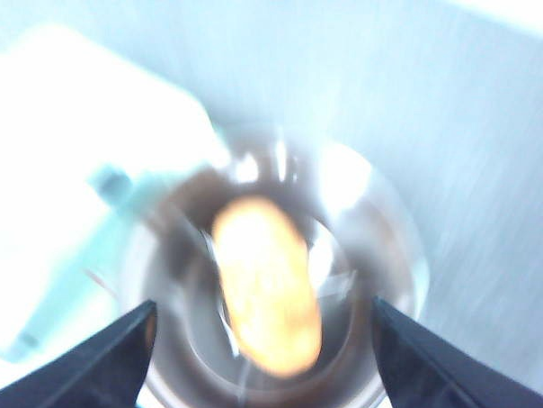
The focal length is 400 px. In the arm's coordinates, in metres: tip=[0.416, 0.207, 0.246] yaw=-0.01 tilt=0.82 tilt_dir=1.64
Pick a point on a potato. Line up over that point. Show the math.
Potato: pixel (260, 276)
Where the gripper would land: (278, 352)
Error right in the image ~ -0.008 m
Error up in the image ~ 0.036 m
Image right, in the arm's axes = (cos(yaw), sin(yaw)) = (cos(-0.01), sin(-0.01)) = (1.000, -0.010)
Image up, in the arm's axes = (-sin(yaw), cos(yaw)) = (0.010, 1.000)
Move = error right * image right + error up * image up = -0.008 * (1.000, -0.010) + 0.036 * (0.010, 1.000) = (-0.008, 0.036) m
New position = tip + move = (0.416, 0.207) + (-0.008, 0.036) = (0.408, 0.243) m
Distance to move = sqrt((-0.008)**2 + 0.036**2) = 0.037 m
Lined up before moving (within 0.02 m)? 0.037 >= 0.02, so no
